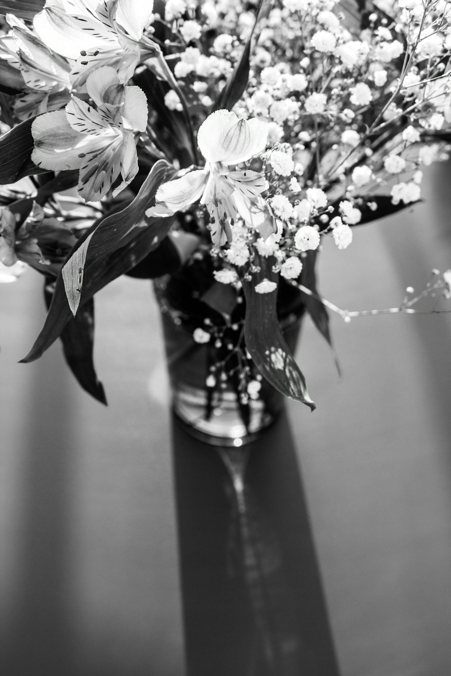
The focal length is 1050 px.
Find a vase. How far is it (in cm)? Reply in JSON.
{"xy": [199, 358], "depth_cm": 72.7}
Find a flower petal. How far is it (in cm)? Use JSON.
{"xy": [231, 138], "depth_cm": 46.0}
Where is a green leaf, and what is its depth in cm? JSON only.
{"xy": [109, 253], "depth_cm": 55.2}
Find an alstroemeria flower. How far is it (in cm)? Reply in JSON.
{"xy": [93, 134], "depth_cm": 47.9}
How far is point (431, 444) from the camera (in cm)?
80.6
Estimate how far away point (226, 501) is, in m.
0.775
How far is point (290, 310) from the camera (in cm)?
69.8
